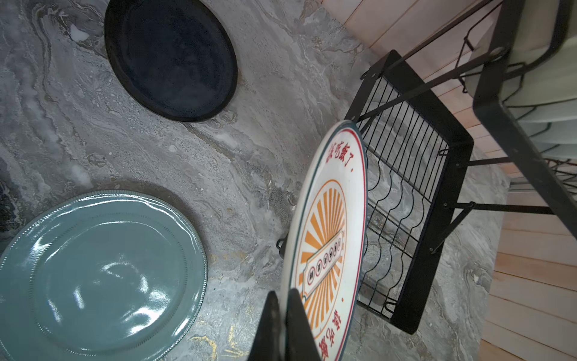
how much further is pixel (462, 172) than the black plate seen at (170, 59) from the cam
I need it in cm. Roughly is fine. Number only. 13
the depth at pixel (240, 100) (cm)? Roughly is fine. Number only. 34
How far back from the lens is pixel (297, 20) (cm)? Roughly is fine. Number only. 39
